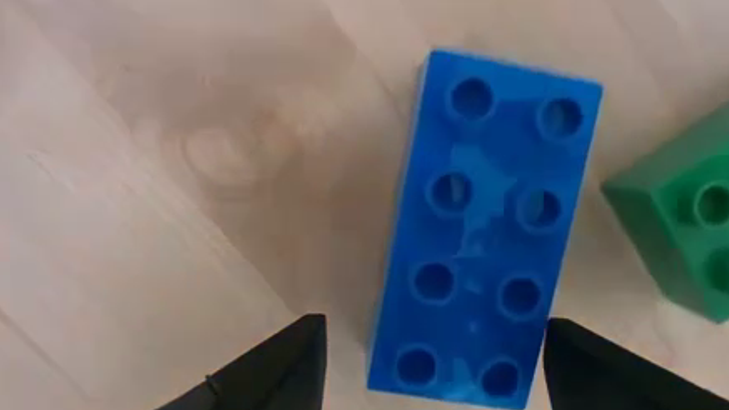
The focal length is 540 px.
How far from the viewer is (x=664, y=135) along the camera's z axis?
122mm

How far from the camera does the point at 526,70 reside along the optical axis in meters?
0.092

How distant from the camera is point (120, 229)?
0.122 meters

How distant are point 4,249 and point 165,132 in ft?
0.146

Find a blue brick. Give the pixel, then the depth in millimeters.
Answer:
(484, 229), 96 millimeters

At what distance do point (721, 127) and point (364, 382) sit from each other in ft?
0.317

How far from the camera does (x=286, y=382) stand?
0.075 meters

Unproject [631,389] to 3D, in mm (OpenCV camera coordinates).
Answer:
(36, 25, 70)

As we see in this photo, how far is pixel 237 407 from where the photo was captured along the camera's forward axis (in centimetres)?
6.6

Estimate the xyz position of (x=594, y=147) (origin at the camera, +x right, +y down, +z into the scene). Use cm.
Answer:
(5.3, -1.3, 12.2)

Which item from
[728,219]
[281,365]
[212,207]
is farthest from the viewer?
[212,207]

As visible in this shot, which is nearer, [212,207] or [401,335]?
[401,335]

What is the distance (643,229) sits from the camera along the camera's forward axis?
0.115 m

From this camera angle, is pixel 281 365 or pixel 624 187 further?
pixel 624 187

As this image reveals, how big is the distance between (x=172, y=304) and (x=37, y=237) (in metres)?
0.033

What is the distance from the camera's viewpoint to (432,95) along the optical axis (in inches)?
3.68

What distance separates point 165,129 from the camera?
121mm

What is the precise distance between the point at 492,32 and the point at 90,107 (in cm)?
8.9
